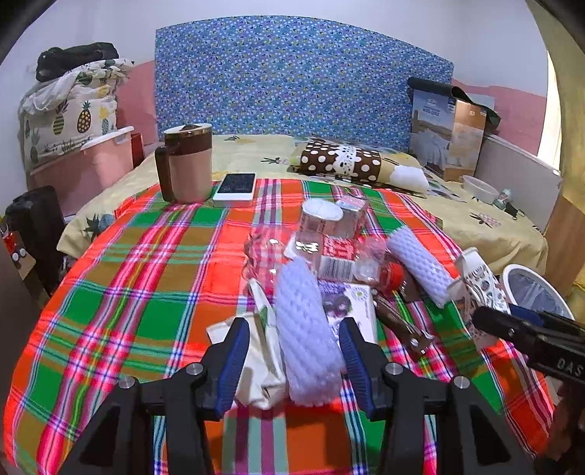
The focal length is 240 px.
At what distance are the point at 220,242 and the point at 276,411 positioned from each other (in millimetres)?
214

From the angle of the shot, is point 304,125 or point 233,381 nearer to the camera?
point 233,381

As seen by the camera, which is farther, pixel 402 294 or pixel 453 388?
pixel 402 294

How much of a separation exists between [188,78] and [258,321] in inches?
59.10

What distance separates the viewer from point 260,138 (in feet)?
4.128

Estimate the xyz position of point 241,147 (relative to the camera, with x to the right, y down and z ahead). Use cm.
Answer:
(-24.8, -44.7, 110.3)

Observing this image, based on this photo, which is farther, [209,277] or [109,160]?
[109,160]

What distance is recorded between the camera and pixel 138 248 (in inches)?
10.52

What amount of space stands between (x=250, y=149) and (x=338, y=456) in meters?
1.160

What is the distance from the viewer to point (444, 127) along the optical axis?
1.008 metres

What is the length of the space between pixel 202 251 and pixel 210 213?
3.76 inches

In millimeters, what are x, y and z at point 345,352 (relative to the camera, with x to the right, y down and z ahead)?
(24, 51, 97)

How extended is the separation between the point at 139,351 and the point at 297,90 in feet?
4.722

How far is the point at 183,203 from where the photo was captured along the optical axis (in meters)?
0.381

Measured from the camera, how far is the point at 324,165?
0.788 m

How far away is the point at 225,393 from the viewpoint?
0.067 meters

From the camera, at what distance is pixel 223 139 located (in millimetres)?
1220

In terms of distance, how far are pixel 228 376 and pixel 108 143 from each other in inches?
43.08

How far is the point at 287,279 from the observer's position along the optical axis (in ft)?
0.533

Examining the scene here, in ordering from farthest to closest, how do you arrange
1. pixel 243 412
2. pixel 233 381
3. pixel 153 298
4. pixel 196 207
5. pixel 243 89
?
pixel 243 89 > pixel 196 207 > pixel 153 298 > pixel 243 412 > pixel 233 381

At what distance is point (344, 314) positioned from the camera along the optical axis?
17.1 centimetres

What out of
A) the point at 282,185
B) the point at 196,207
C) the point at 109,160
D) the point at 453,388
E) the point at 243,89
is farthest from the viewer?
the point at 243,89

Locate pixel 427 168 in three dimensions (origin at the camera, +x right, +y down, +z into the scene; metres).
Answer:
(0.814, -0.443, 1.246)
